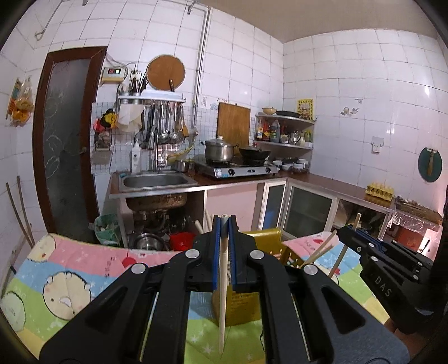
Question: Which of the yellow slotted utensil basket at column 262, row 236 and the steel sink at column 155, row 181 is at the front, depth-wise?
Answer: yellow slotted utensil basket

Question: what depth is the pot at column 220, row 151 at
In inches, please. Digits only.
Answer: 53.7

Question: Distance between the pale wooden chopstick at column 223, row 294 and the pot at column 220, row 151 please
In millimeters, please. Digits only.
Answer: 1272

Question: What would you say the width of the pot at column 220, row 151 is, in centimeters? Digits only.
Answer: 22.8

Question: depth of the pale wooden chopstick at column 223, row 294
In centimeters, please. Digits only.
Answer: 13.2

